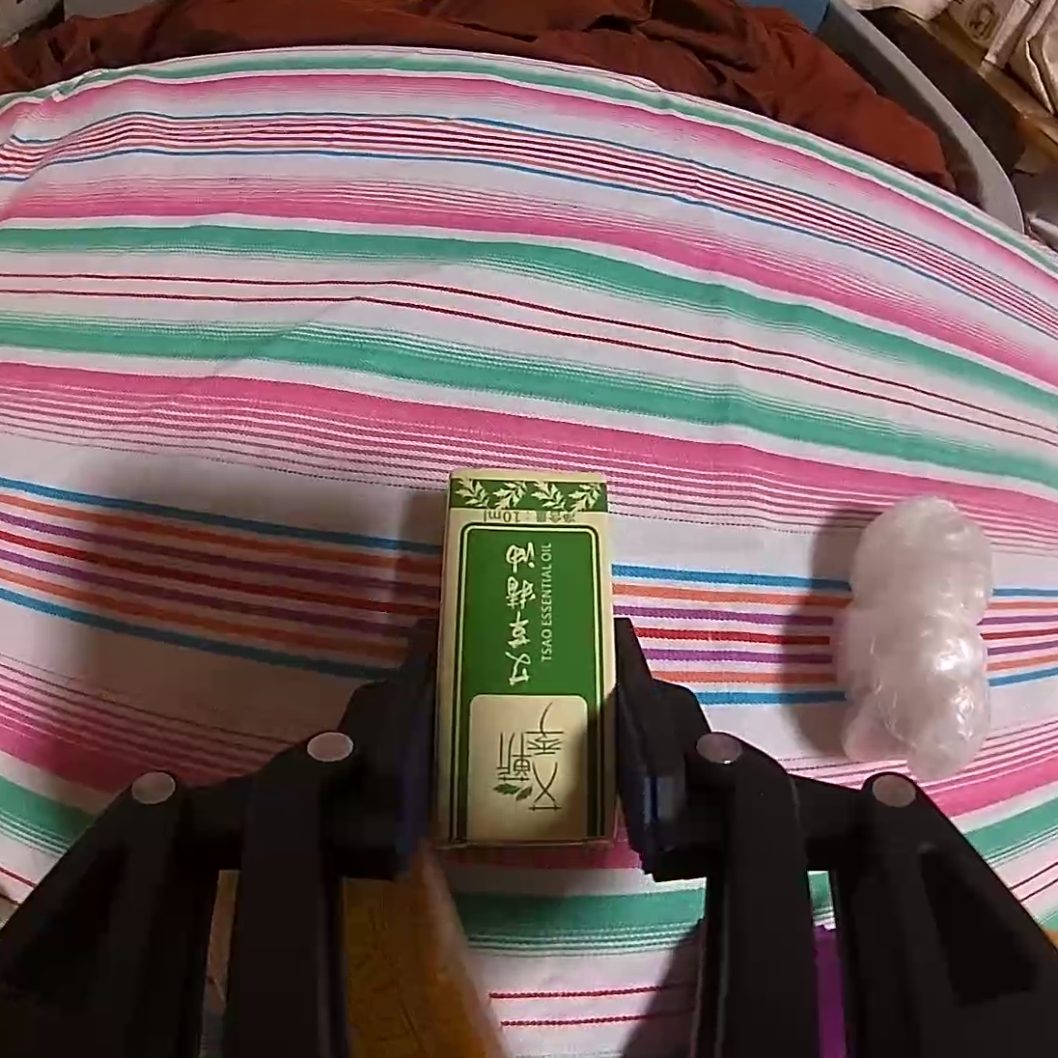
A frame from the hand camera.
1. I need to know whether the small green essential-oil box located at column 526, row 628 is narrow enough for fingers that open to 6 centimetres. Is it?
Yep
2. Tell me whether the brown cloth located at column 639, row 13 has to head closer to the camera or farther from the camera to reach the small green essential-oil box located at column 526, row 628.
Closer
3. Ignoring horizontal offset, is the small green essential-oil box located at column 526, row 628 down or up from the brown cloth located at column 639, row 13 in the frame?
Down
